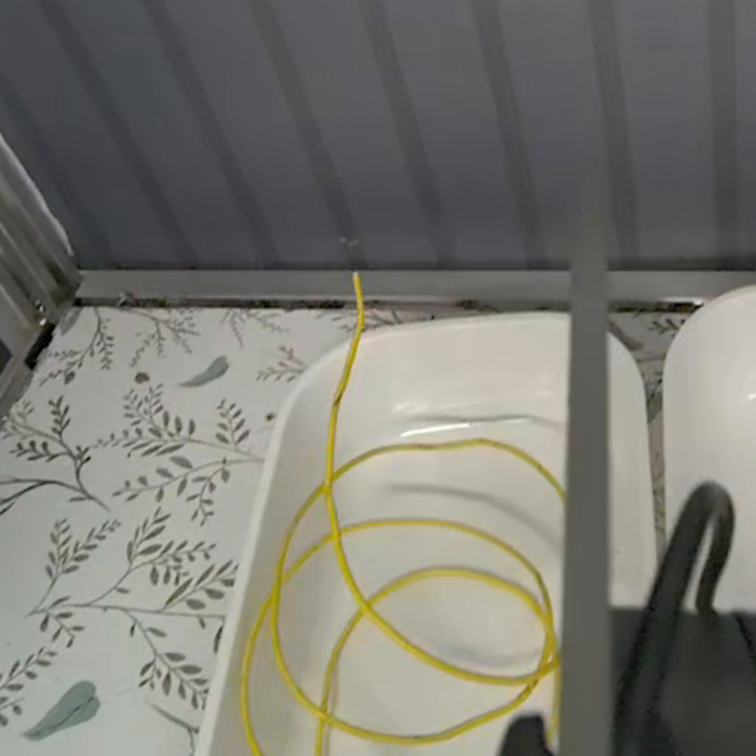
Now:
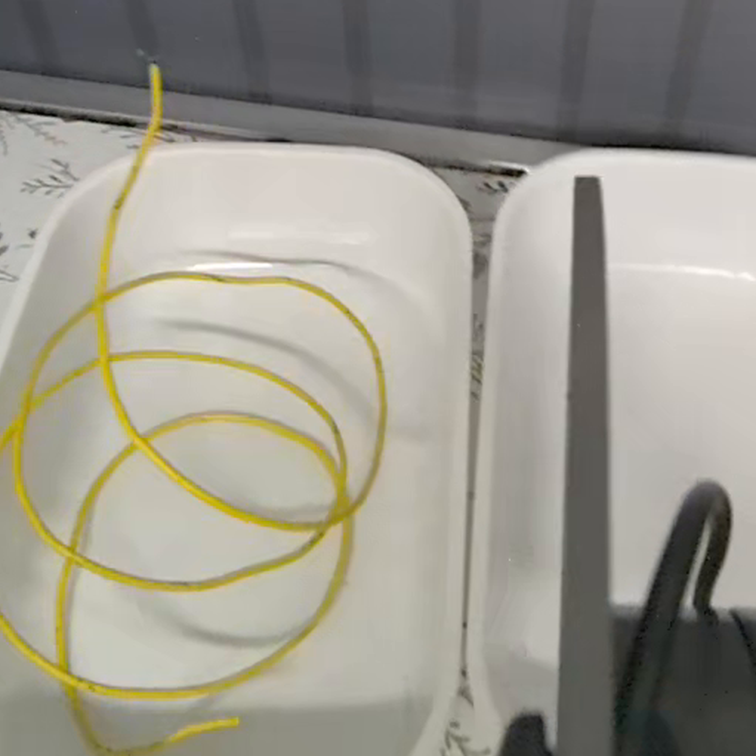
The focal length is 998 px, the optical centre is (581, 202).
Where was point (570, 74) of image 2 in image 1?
[723, 206]
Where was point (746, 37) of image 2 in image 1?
out of view
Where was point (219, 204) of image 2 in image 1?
[420, 377]
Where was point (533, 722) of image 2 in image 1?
on the gripper
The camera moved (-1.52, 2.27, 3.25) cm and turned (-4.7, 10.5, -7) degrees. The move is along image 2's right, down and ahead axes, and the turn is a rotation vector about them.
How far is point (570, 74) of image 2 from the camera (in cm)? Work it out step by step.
Match in image 1: (723, 206)
Lens distortion: small, but non-square pixels can throw off triangulation
Depth ≈ 52.2 cm
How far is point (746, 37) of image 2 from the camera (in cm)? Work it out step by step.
Match in image 1: out of view, so can't triangulate
Depth ≈ 49.6 cm
